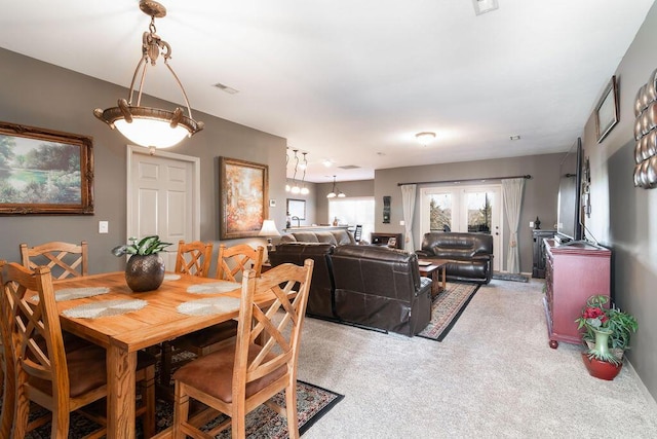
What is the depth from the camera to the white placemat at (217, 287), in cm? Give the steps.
Edge pixels: (186, 290), (241, 285)
Physical size across the line of sight ≈ 36.3 cm
Size in pixels = sqrt((241 - 186)^2 + (290 - 285)^2) = 55 px
Focal length ≈ 320 px
Depth = focal length * physical size / size in pixels = 320 * 36.3 / 55 = 211.2 cm
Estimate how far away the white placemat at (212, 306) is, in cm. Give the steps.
Edge pixels: (176, 309), (239, 304)
Physical size across the line of sight ≈ 33.6 cm
Size in pixels = sqrt((239 - 176)^2 + (309 - 304)^2) = 63 px
Depth = focal length * physical size / size in pixels = 320 * 33.6 / 63 = 170.7 cm
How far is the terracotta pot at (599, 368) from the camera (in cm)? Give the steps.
Edge pixels: (582, 357), (621, 368)
Physical size across the line of sight ≈ 29.8 cm
Size in pixels = sqrt((621 - 582)^2 + (368 - 357)^2) = 41 px
Depth = focal length * physical size / size in pixels = 320 * 29.8 / 41 = 232.6 cm
